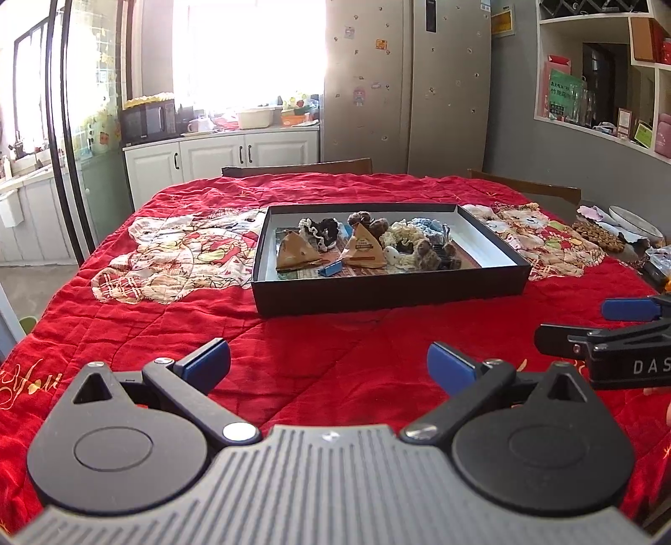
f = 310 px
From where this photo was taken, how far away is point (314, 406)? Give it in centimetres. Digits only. 21.4
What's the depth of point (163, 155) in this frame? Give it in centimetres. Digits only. 174.9
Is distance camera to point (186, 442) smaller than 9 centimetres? yep
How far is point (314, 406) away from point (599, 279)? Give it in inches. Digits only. 18.4
